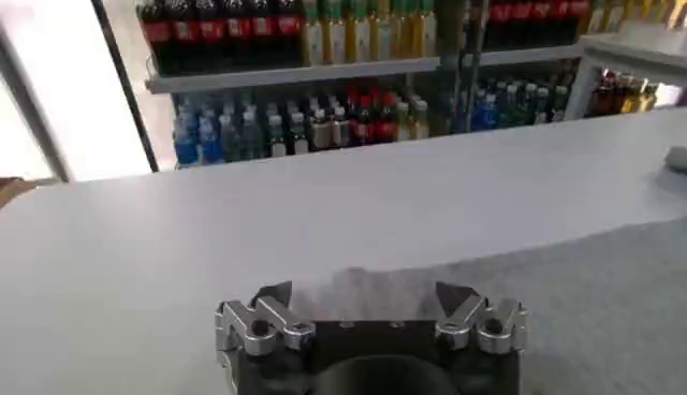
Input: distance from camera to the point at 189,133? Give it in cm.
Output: 110.7 centimeters
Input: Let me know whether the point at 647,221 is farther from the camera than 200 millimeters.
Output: yes
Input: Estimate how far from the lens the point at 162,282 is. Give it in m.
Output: 0.238 meters
